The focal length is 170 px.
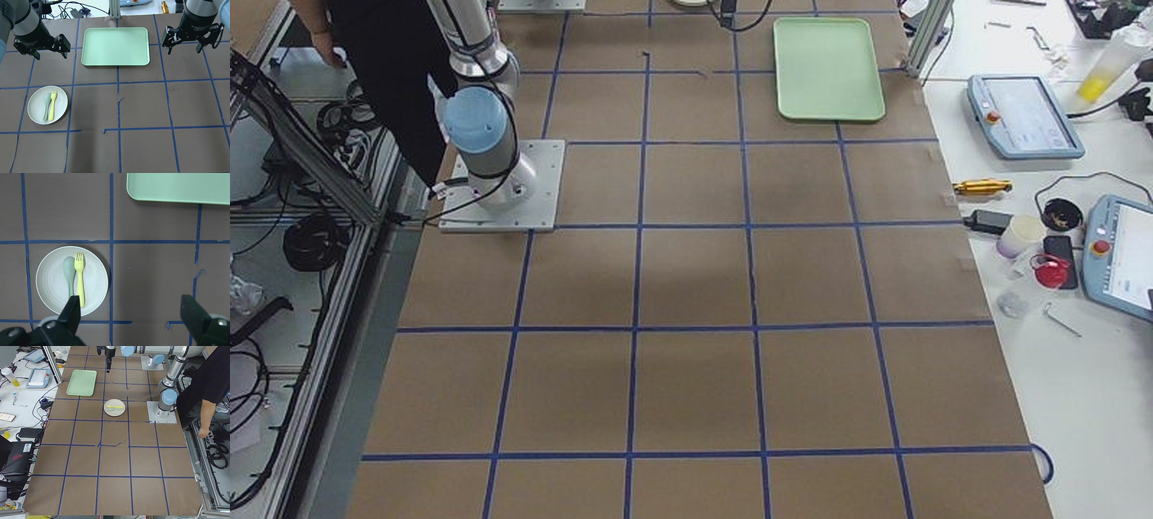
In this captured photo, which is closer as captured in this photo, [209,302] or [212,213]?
[212,213]

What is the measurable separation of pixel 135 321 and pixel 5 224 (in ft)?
1.51

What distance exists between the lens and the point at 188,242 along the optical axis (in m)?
0.46

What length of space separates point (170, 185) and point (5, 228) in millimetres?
464

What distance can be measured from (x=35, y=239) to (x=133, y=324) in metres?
0.37

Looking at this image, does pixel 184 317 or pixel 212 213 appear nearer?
pixel 184 317

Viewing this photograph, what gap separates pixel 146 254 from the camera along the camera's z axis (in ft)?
1.54

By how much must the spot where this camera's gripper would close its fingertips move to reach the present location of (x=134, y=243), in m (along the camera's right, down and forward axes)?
(0.036, -0.080, 0.307)

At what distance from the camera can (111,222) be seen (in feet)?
1.51

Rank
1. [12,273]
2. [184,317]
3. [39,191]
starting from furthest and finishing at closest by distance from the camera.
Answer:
[12,273] > [39,191] > [184,317]

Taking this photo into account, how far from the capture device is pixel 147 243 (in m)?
0.47

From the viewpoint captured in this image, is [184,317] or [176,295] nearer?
[184,317]

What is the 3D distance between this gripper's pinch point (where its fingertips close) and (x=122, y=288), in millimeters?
329

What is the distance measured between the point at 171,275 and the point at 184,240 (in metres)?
0.10

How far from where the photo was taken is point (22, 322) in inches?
19.77

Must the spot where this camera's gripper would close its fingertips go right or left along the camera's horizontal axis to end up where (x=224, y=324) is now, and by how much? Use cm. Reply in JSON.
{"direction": "right", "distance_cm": 5.0}

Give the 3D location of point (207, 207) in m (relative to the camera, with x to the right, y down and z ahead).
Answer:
(0.240, -0.137, 0.451)

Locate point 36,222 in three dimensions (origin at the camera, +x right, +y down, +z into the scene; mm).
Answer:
(-224, -101, 462)

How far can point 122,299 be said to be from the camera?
48.9 cm

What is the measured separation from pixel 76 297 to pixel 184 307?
0.293ft

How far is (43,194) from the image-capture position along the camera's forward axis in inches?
17.79

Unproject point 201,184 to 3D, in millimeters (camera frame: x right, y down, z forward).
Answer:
(221, -196, 442)

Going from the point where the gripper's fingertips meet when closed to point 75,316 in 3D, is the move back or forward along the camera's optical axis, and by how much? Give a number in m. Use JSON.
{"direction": "back", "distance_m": 0.029}

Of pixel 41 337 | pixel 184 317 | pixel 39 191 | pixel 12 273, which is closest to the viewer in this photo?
pixel 41 337

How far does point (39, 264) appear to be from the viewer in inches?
18.84

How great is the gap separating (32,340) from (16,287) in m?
0.46

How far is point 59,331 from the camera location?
9.4 cm
